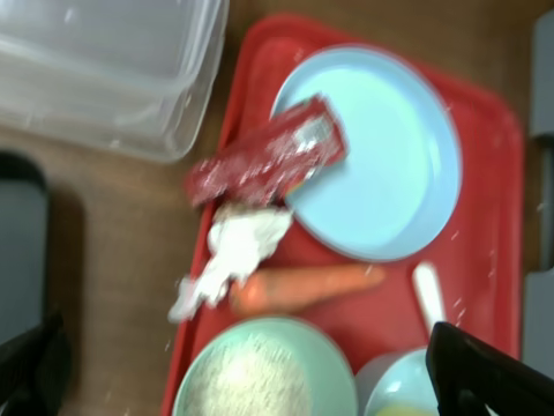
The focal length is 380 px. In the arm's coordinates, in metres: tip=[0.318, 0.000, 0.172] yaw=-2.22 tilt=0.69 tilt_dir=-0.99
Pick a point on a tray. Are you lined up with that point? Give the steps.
Tray: at (372, 322)
Where the gripper would land, going straight down: (178, 303)
Gap right in the picture ≈ 0.161 m
Gap up in the picture ≈ -0.017 m
Picture right, in the arm's axes = (cos(yaw), sin(yaw)) = (cos(-2.22), sin(-2.22)) = (-0.605, -0.797)
Picture up, in the arm's axes = (-sin(yaw), cos(yaw)) = (0.797, -0.605)
Move = gap right × picture right + gap up × picture up = 0.161 × (-0.605, -0.797) + (-0.017) × (0.797, -0.605) = (-0.111, -0.118) m
Target = tip + move = (0.318, 0.000) + (-0.111, -0.118) = (0.207, -0.118) m
Distance to move = √((-0.111)² + (-0.118)²) = 0.162 m
Lined up (within 0.02 m)? 0.162 ≥ 0.02, so no
